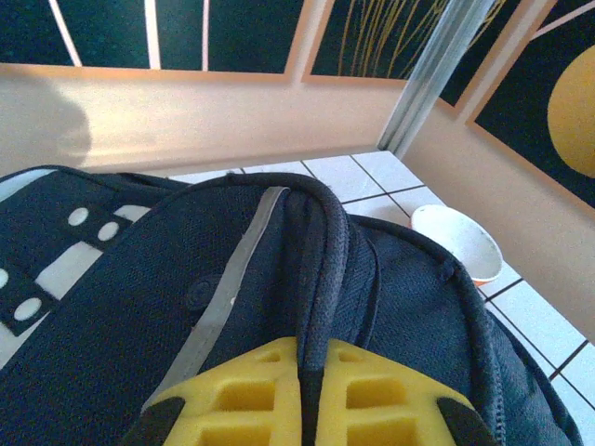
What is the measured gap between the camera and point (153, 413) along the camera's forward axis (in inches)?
2.30

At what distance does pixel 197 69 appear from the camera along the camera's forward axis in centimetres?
40.7

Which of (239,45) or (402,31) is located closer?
(239,45)

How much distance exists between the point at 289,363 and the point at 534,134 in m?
0.578

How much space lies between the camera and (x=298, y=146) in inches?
22.97

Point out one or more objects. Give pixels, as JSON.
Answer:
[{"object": "backpack", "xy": [140, 307]}]

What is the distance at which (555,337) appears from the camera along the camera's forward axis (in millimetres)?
443

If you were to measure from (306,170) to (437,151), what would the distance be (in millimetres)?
259

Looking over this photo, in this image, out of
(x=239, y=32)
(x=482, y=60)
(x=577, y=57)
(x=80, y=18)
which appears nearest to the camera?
(x=80, y=18)

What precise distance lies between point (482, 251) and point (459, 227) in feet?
0.131

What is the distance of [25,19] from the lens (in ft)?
0.983

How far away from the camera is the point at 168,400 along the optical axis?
6.2cm

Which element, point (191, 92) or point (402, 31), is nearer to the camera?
point (191, 92)

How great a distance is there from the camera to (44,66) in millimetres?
328

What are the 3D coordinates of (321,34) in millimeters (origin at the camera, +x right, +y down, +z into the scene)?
(32, -240, 461)

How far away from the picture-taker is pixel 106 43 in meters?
0.342

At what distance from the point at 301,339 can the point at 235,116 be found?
0.442 meters

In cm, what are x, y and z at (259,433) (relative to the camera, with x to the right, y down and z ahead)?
(-0.6, 3.3, 5.7)
